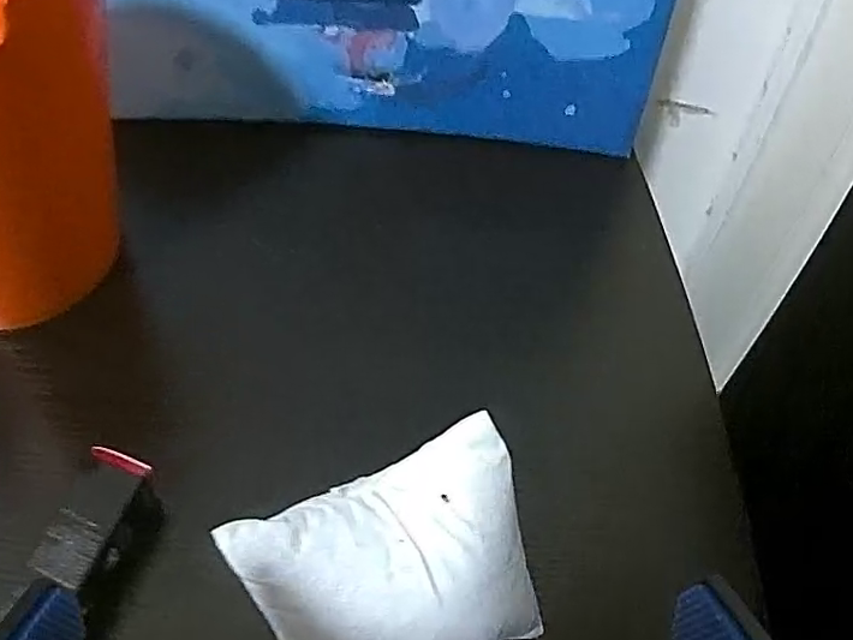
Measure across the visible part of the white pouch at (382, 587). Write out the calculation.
Real span ≈ 7.0 cm
Edges: (277, 639), (517, 522)
Apparent span = √((517 - 277)² + (639 - 522)²) = 267 px
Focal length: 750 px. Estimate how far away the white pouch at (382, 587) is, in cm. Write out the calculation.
Depth = focal length · real span / apparent span = 750 · 7.0 / 267 = 19.7 cm
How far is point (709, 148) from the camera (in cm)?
42.3
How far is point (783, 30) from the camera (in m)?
0.349
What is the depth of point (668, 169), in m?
0.440
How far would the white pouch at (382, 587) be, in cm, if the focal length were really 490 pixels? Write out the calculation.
Depth = focal length · real span / apparent span = 490 · 7.0 / 267 = 12.8 cm
